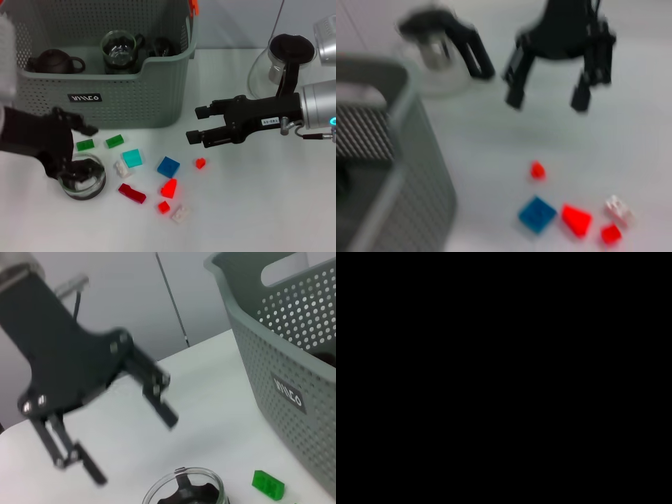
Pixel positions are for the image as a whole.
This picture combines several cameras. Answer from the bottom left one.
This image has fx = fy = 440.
Of the two, the spot at pixel (204, 271) and the spot at pixel (200, 485), which one is farther back? Format: JSON
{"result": "spot at pixel (204, 271)"}

closer to camera: the spot at pixel (200, 394) or the spot at pixel (171, 265)? Format: JSON
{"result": "spot at pixel (200, 394)"}

the depth at the spot at pixel (259, 398)? In millimetres, please. Format: JSON
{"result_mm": 487}

Give me the depth of the spot at pixel (316, 384). In millimetres, please. Format: JSON
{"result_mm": 303}

What's the distance from my viewpoint to the spot at pixel (294, 422)? In millimetres, please. Format: JSON
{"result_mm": 383}

What distance separates the spot at pixel (204, 271) from the spot at pixel (316, 384)? In millimetres, please. Format: JSON
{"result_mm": 529}

From the spot at pixel (259, 398), how far is the spot at pixel (171, 265)? In millimetres, please. Format: JSON
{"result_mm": 380}

Find the real distance, not the image one, between the spot at pixel (200, 394) and the spot at pixel (294, 422). In millimetres, please. Format: JSON
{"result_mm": 238}

